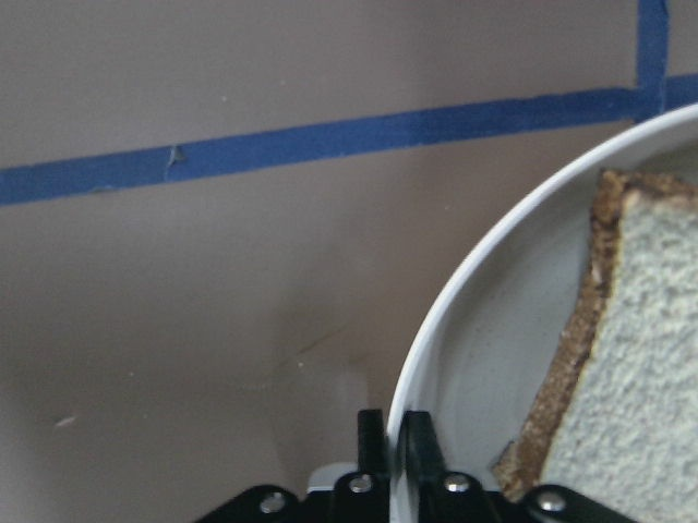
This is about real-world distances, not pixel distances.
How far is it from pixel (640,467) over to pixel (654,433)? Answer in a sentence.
It comes to 12 millimetres.
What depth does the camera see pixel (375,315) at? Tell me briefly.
160 millimetres, roughly.
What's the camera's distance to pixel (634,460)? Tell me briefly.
139 millimetres.
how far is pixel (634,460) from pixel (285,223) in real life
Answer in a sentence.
That's roughly 118 millimetres.
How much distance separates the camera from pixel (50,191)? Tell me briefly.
Roughly 141 millimetres from the viewpoint.
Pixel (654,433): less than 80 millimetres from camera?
no
